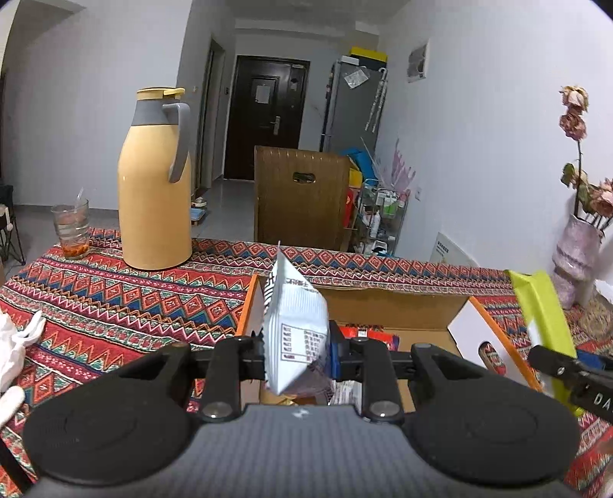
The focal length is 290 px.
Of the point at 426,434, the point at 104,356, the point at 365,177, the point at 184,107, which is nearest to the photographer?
the point at 426,434

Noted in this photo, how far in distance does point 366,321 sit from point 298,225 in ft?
2.547

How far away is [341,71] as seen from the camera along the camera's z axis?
2484 millimetres

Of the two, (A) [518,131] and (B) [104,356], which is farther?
(A) [518,131]

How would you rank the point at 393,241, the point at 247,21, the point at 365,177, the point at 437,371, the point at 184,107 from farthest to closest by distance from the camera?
the point at 247,21
the point at 365,177
the point at 393,241
the point at 184,107
the point at 437,371

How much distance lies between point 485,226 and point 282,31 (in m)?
4.350

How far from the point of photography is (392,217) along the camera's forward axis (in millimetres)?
1934

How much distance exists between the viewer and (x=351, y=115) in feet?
8.844

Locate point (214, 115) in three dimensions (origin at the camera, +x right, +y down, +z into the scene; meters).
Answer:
(-1.224, -1.970, 3.540)

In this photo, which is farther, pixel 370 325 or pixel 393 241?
pixel 393 241

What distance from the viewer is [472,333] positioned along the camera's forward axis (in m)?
0.351

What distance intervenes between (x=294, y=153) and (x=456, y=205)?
3.008ft

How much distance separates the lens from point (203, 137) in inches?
133.09

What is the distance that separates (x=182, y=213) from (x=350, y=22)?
4.043m

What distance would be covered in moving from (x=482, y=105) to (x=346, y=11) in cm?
292.6

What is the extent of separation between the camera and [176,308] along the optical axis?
382mm

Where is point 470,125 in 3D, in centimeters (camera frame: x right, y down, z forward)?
(89.5, -69.0, 121.6)

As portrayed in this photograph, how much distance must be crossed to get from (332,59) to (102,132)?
358.1 cm

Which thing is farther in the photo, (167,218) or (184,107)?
(167,218)

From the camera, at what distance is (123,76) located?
75.44 inches

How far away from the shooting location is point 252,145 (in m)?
4.461

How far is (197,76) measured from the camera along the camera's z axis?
2507 mm

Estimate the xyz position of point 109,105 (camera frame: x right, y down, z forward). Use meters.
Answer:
(-1.860, -1.449, 2.022)
